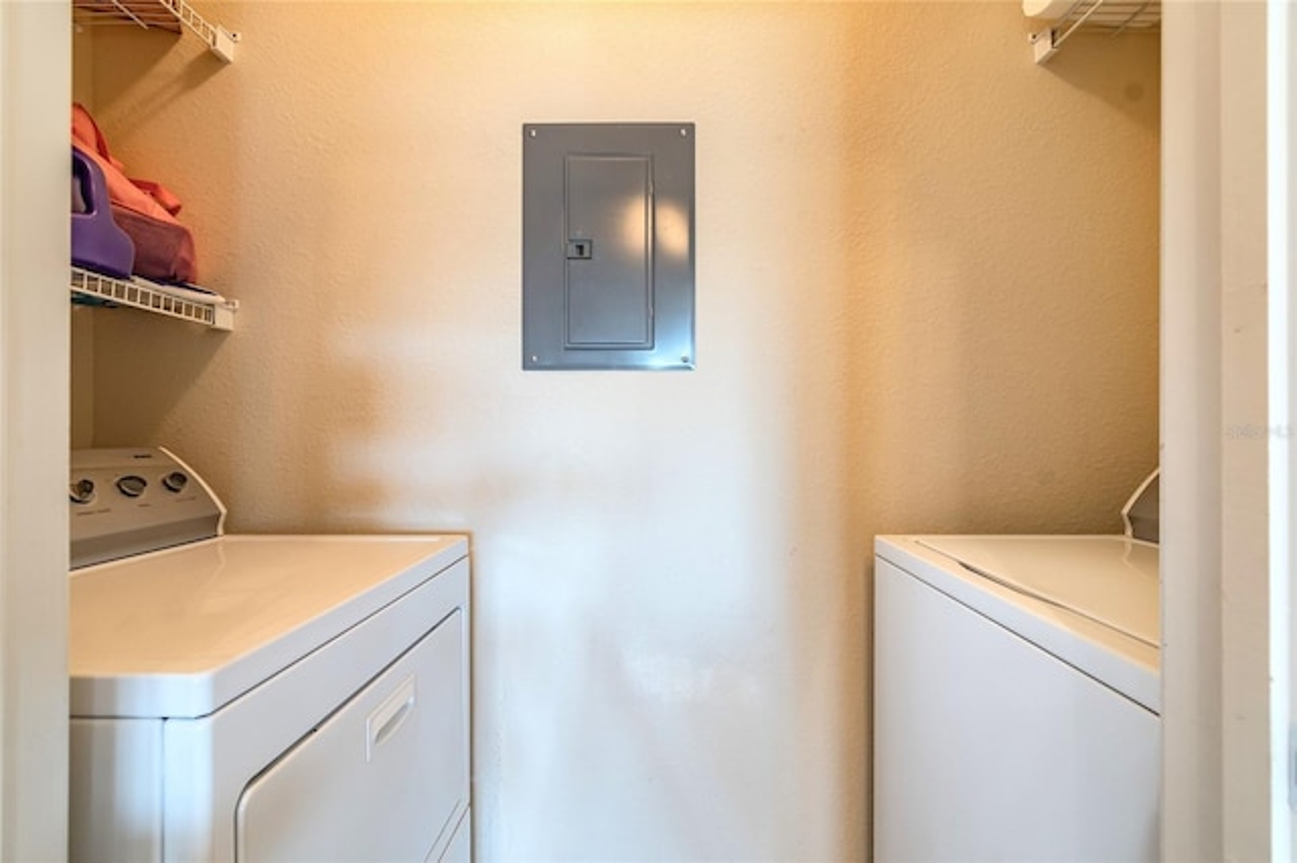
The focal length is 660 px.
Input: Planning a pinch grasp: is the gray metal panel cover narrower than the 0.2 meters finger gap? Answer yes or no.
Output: no
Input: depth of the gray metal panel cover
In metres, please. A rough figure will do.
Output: 1.4
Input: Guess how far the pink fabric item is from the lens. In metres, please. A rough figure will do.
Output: 1.2
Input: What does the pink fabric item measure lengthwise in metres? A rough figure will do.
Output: 0.4
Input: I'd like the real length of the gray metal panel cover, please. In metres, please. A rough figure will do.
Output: 0.5
